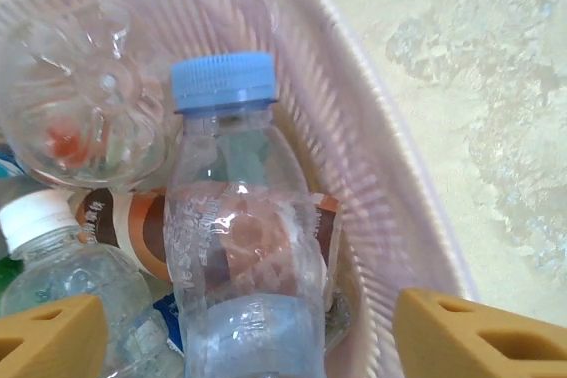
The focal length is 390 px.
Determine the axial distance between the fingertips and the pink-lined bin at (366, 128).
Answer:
about 1.8 inches
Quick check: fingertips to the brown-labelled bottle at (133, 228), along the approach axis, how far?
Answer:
about 3.6 inches
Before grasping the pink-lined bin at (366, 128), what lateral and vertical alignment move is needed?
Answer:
right by 1.5 inches; up by 1.1 inches
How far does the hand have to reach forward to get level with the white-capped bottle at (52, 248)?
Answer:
about 2.6 inches
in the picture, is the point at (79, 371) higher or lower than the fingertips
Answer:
lower
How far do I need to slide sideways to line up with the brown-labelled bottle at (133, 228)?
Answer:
left by 2.2 inches
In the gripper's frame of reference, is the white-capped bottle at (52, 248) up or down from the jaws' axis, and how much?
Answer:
down by 1.4 inches
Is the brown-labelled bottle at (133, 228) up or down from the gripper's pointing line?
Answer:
down
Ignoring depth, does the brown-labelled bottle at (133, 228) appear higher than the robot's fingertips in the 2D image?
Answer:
yes
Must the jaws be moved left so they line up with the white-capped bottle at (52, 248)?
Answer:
yes
